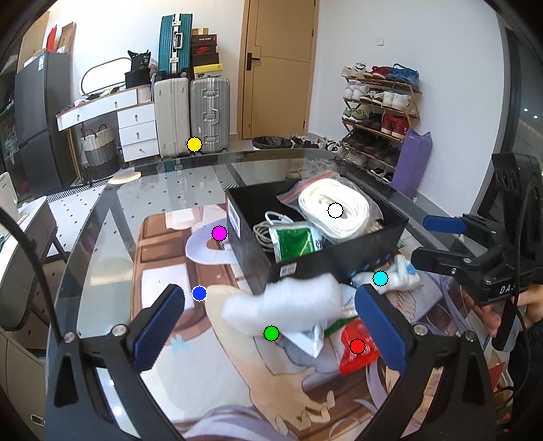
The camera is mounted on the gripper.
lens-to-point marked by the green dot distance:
16.7 centimeters.
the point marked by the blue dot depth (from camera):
19.3 centimeters.
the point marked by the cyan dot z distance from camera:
18.9 centimeters.
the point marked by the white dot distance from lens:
20.0 centimeters.
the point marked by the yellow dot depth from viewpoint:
167.3 centimeters.
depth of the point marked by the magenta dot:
27.2 centimeters.
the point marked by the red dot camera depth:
13.6 centimeters.
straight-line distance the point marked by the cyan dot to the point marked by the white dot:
8.5 centimeters.
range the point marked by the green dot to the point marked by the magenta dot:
15.1 centimeters.
